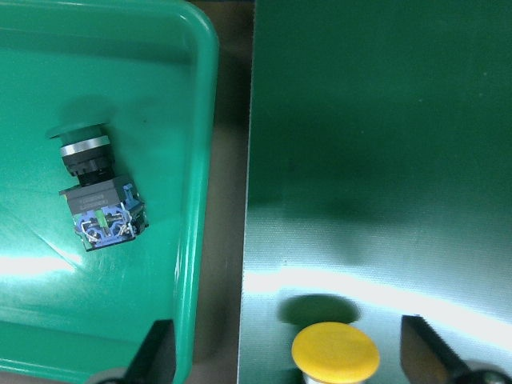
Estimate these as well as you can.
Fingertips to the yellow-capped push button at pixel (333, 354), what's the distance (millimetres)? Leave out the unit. 29
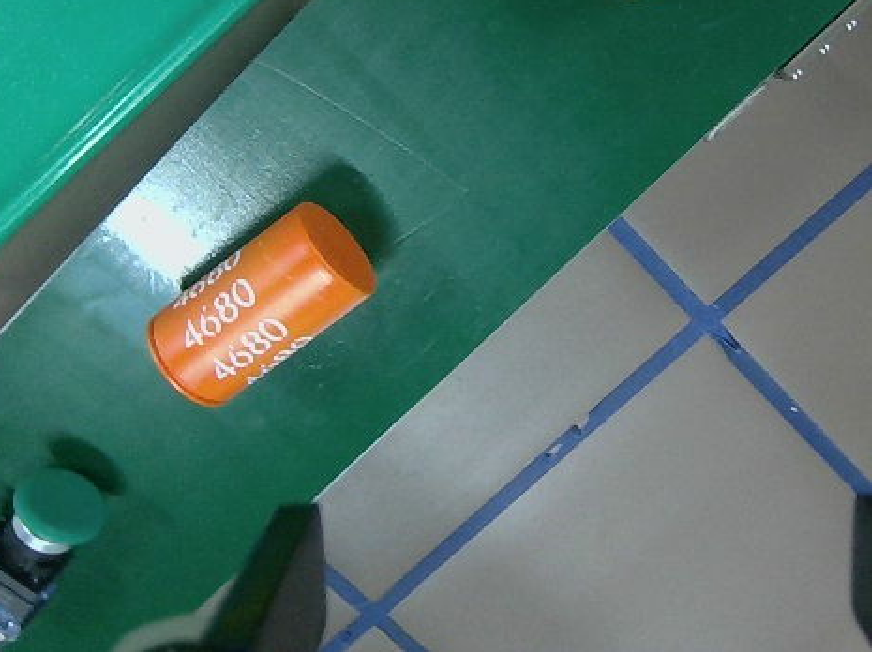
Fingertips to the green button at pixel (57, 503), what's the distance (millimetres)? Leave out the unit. 316
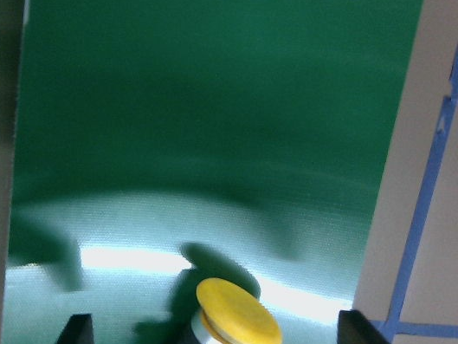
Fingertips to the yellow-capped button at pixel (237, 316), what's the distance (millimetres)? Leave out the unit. 10
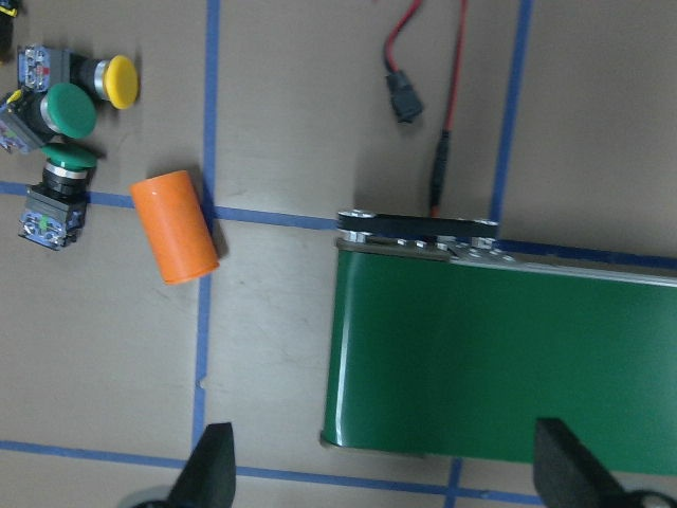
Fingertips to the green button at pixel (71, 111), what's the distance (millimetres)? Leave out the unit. 322
